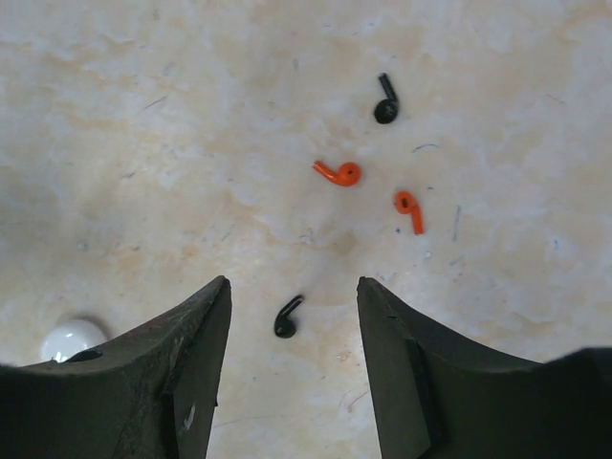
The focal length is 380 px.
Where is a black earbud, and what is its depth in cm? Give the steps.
Pixel: (283, 324)
Edges: (282, 337), (291, 299)
Size in the image = √((291 − 282)² + (337 − 299)²) = 39 px
Physical size ≈ 2.8 cm
Distance = focal length × physical size / size in the image = 380 × 2.8 / 39 = 27.3 cm
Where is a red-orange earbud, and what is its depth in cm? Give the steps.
Pixel: (347, 176)
Edges: (318, 172), (360, 175)
Size in the image = √((360 − 318)² + (175 − 172)²) = 42 px
Physical size ≈ 2.8 cm
Distance = focal length × physical size / size in the image = 380 × 2.8 / 42 = 25.3 cm
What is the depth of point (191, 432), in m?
0.094
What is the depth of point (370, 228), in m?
0.258
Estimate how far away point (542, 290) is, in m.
0.249
